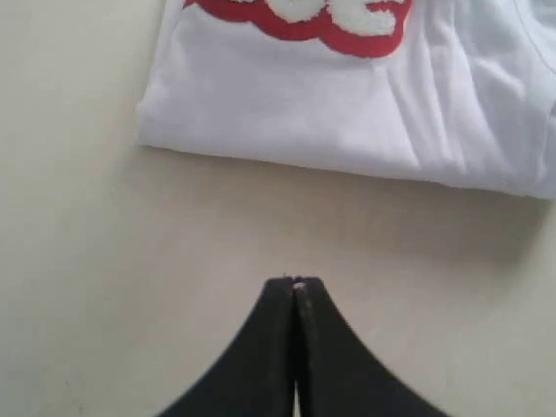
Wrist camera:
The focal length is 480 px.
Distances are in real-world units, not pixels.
(1) Based on this photo, what's the distance between the spot at pixel 271,276 and the spot at pixel 23,310? Use a full sentence.
Solution: A straight line from the spot at pixel 271,276 to the spot at pixel 23,310 would be 13.9 centimetres long.
(2) Depth to the spot at pixel 294,378, please. Use a full sentence.
Solution: From the lens, the spot at pixel 294,378 is about 10.1 centimetres away.
(3) What's the range from the camera to the spot at pixel 132,162? Use a full sentence.
Solution: The spot at pixel 132,162 has a depth from the camera of 28.8 centimetres.
(4) The spot at pixel 146,254 and the spot at pixel 294,378: distance? Use a full sentence.
Solution: A straight line from the spot at pixel 146,254 to the spot at pixel 294,378 would be 19.2 centimetres long.
